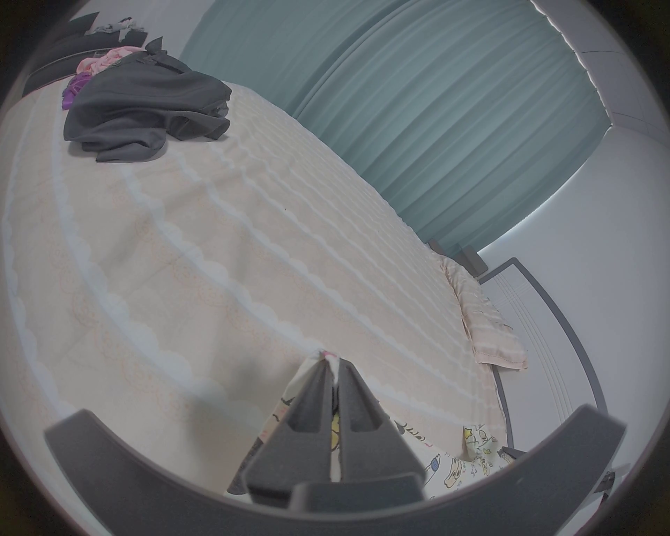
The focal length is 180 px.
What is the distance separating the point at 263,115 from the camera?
0.516 m

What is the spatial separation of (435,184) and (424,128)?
1.259ft

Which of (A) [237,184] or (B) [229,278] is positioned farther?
(A) [237,184]

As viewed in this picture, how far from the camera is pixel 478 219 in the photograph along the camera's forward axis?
1147 mm

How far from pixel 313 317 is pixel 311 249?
3.96 inches

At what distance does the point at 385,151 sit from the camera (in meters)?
1.034

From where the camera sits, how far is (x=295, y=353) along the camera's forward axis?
0.147 meters

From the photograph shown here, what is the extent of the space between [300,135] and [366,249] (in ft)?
1.966

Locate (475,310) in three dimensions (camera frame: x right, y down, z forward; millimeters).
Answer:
(595, 180, 627)

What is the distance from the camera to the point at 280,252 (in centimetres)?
20.5

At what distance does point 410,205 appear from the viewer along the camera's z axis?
3.958ft

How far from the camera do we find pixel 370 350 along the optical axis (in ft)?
0.690

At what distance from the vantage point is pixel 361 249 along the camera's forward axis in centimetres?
35.8

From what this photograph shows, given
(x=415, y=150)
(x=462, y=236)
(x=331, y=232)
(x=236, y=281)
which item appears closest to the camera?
(x=236, y=281)

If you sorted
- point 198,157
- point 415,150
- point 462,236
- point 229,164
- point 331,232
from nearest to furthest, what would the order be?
1. point 198,157
2. point 229,164
3. point 331,232
4. point 415,150
5. point 462,236

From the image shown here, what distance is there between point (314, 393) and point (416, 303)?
1.266 ft

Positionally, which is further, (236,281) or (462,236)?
(462,236)

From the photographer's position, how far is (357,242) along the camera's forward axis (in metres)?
0.364

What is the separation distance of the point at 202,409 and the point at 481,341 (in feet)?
2.601

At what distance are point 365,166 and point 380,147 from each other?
163mm

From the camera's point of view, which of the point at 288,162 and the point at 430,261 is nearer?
the point at 288,162

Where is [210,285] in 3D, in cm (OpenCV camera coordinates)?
(-10.0, 1.4, 12.9)

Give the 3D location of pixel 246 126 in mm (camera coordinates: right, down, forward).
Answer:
(-220, -356, 357)
